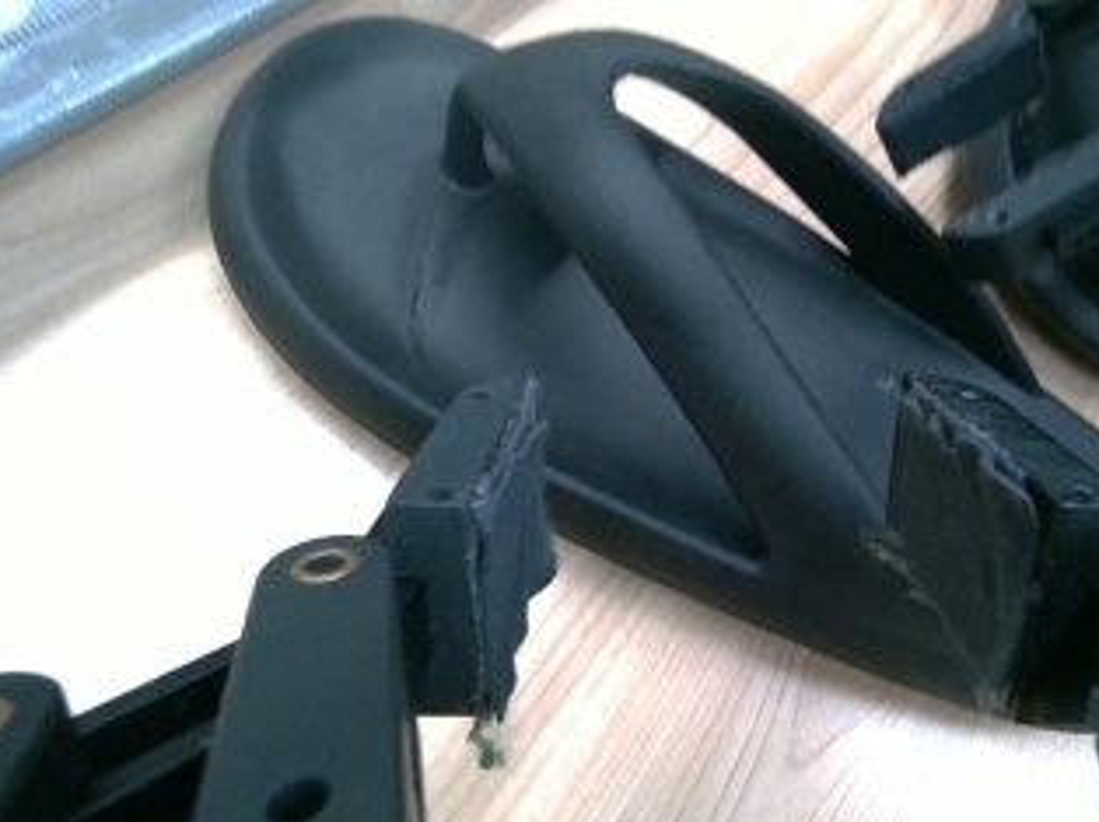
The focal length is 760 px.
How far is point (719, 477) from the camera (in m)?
0.180
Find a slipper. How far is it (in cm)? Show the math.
Location: (470, 236)
Opposite edges: (589, 543), (811, 122)
Size in the image = sqrt((811 - 589)**2 + (543 - 122)**2) = 476 px
Physical size ~ 11.7 cm
Distance = focal length * physical size / size in the image = 760 * 11.7 / 476 = 18.7 cm
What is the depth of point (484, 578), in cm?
7.7
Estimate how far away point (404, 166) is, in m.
0.192
